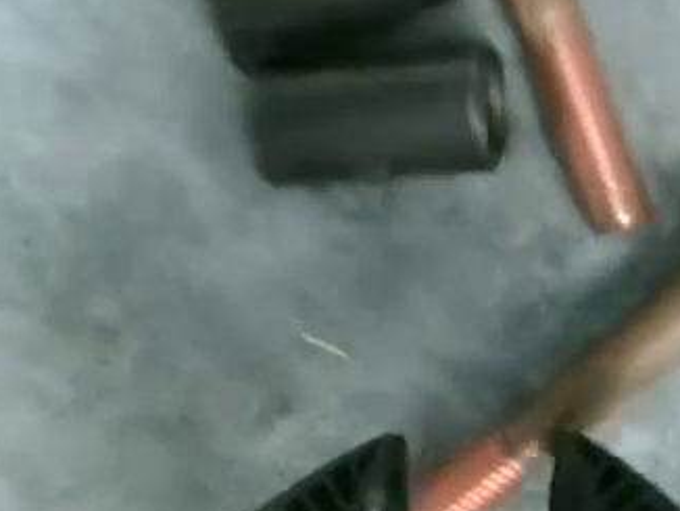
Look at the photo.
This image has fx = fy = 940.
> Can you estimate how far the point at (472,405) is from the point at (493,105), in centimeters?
4.4
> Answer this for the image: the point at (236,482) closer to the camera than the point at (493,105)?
No
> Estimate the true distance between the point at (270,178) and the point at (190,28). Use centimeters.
3.3
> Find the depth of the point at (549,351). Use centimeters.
13.3
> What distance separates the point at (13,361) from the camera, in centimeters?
17.4
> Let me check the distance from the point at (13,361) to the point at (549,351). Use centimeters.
9.6
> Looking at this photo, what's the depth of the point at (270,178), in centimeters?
14.2
